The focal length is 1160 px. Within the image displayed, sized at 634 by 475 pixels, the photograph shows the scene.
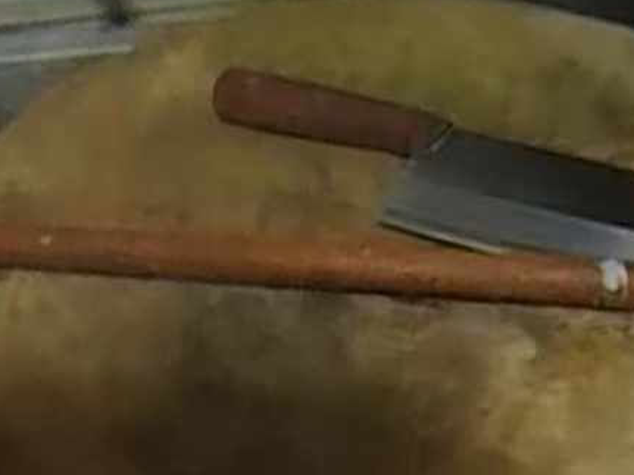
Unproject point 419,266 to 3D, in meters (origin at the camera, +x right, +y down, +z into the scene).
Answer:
(0.048, 0.014, 0.546)

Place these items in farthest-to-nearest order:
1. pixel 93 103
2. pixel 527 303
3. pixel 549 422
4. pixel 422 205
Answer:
pixel 93 103 → pixel 422 205 → pixel 527 303 → pixel 549 422

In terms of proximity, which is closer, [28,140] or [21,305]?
[21,305]

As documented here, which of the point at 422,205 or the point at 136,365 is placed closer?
the point at 136,365

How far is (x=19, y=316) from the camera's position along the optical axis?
0.541 metres

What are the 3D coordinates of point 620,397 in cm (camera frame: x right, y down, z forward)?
(12.9, 6.8, 48.1)

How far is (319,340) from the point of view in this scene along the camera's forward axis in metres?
0.513

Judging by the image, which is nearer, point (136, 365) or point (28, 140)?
point (136, 365)

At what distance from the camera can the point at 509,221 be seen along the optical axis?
565 millimetres

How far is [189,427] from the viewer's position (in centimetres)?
48.5

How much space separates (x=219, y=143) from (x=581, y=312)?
0.221m

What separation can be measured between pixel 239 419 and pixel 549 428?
0.129 meters

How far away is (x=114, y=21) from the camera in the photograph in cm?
97.1

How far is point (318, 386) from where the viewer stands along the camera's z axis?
494 millimetres

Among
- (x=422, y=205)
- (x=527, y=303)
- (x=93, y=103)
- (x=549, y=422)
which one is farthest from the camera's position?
(x=93, y=103)

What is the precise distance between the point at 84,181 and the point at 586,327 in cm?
27.3

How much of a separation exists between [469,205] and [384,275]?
0.233 feet

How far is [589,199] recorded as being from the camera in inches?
23.32

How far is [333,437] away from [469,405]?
59 mm

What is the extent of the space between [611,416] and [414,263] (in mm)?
125

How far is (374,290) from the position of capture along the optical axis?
1.769 ft

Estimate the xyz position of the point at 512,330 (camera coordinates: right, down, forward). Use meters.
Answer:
(0.088, 0.041, 0.516)

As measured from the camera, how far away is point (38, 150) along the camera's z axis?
630mm
